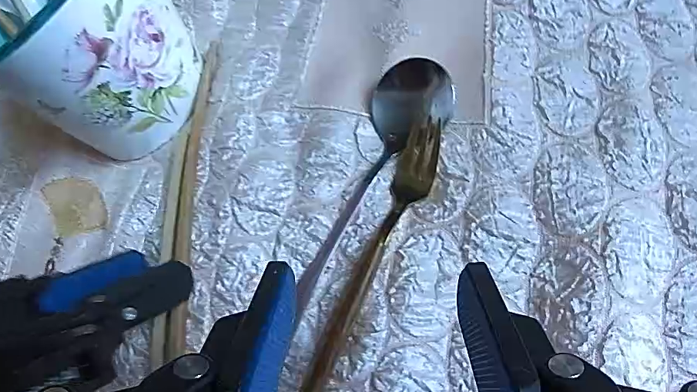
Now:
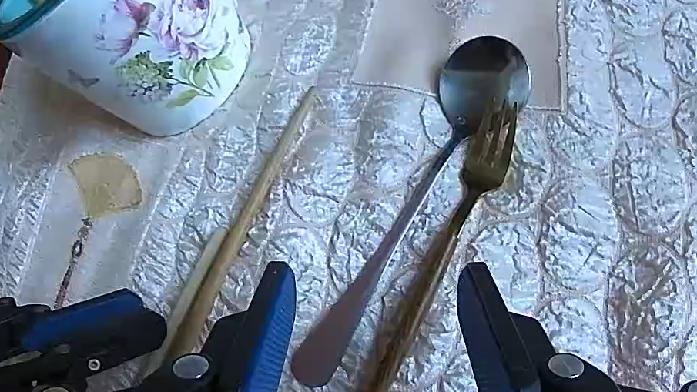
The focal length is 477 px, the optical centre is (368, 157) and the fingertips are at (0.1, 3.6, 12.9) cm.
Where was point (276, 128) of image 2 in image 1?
[225, 149]
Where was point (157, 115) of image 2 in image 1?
[120, 140]
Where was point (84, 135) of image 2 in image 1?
[55, 161]
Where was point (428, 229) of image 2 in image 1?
[360, 238]
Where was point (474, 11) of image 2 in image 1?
[406, 34]
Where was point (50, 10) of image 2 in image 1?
[21, 44]
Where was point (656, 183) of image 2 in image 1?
[576, 187]
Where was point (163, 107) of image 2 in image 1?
[125, 133]
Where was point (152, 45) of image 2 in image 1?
[112, 76]
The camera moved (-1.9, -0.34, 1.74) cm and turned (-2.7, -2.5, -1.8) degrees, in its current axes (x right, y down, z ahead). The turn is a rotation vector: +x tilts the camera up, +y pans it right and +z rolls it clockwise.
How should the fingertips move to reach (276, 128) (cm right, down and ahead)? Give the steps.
Same point in image 1: (225, 149)
Lens distortion: too large to triangulate
Depth by eye ≈ 22.8 cm
Right of the camera = (x - centre x) · depth / focal length = (276 - 368) · 22.8 / 477 = -4.4 cm
Down from the camera = (y - centre y) · depth / focal length = (128 - 157) · 22.8 / 477 = -1.4 cm
From the fingertips = (right, down, depth) - fingertips = (-4.4, -1.4, 22.8) - (0.1, 3.6, 12.9) = (-4.5, -5.0, 9.9) cm
Would closing now pinch that exact spot? no
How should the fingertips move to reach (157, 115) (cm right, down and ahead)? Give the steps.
Same point in image 1: (120, 140)
Lens distortion: too large to triangulate
Depth by eye ≈ 23.6 cm
Right of the camera ≈ -11.3 cm
Down from the camera ≈ -2.3 cm
From the fingertips = (right, down, depth) - fingertips = (-11.3, -2.3, 23.6) - (0.1, 3.6, 12.9) = (-11.4, -5.9, 10.7) cm
Would closing now pinch that exact spot? no
